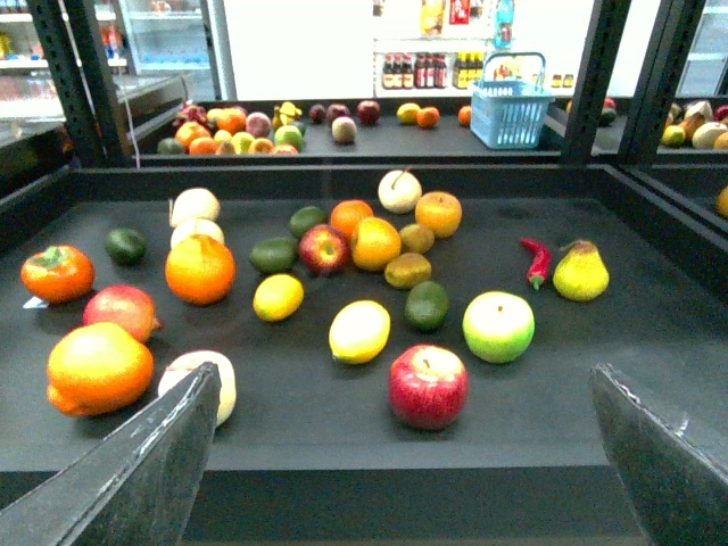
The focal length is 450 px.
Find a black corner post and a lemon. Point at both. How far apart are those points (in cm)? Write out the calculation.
Black corner post: at (607, 22), depth ≈ 99.9 cm
Lemon: at (360, 327), depth ≈ 55.6 cm
Gap in the image plane ≈ 83.6 cm
Depth gap = 99.9 − 55.6 = 44.3 cm
Total distance = √(gap in the image plane² + depth gap²) = √(83.6² + 44.3²) = 94.6 cm
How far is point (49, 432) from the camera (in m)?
0.47
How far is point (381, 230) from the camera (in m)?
0.74
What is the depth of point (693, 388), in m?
0.53
